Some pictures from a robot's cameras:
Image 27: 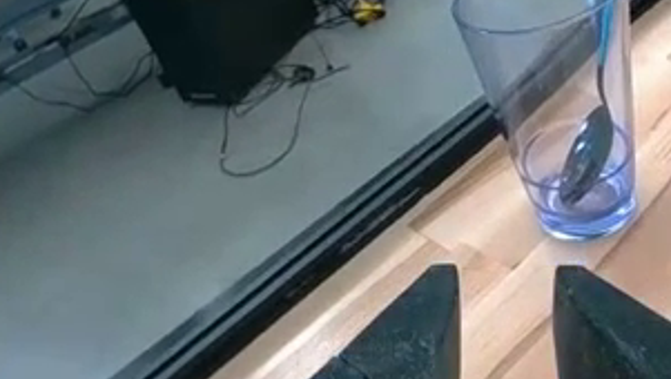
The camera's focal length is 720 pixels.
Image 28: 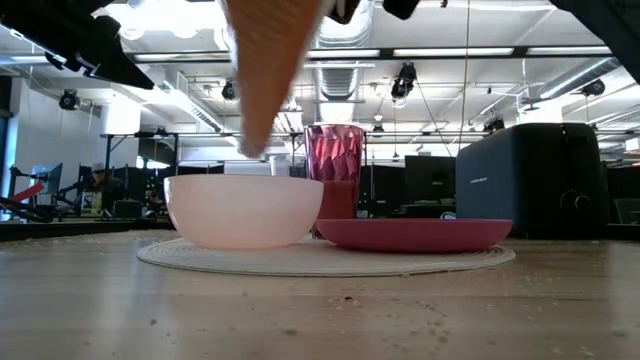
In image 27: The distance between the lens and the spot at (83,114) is 3.05 m.
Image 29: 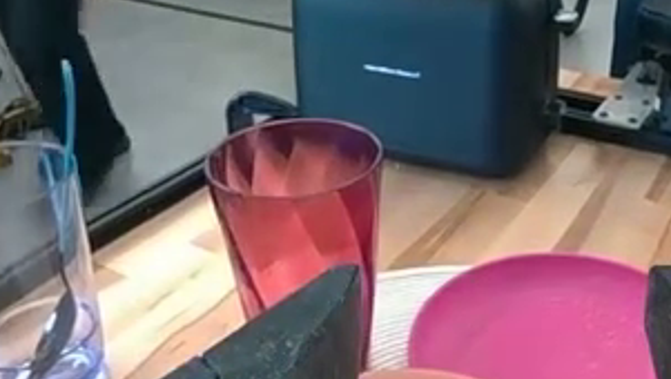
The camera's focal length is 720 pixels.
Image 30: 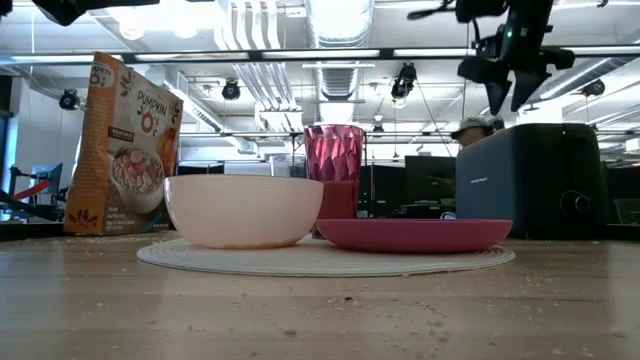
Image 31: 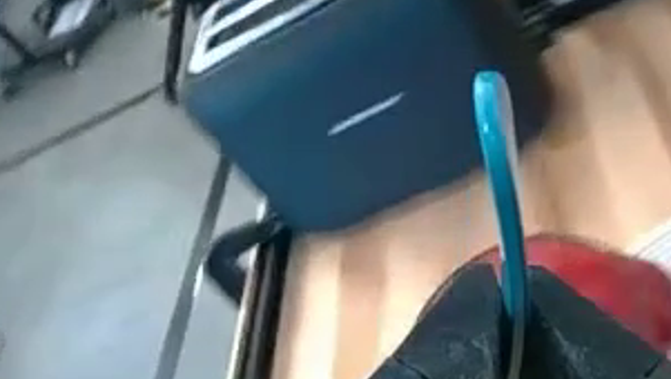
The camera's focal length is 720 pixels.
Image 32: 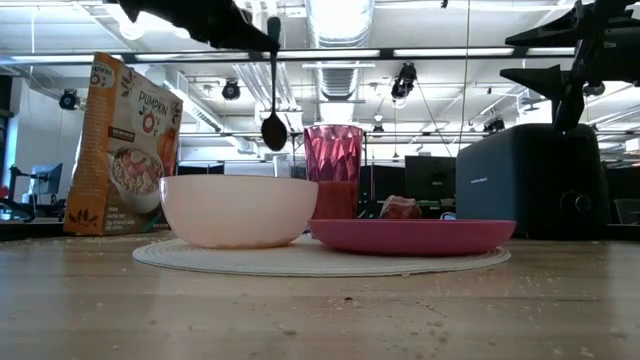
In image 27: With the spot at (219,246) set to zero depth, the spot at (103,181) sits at 0.53 m.
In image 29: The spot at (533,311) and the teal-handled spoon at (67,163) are 0.30 m apart.
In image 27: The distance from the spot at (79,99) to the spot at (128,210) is 1.04 m.
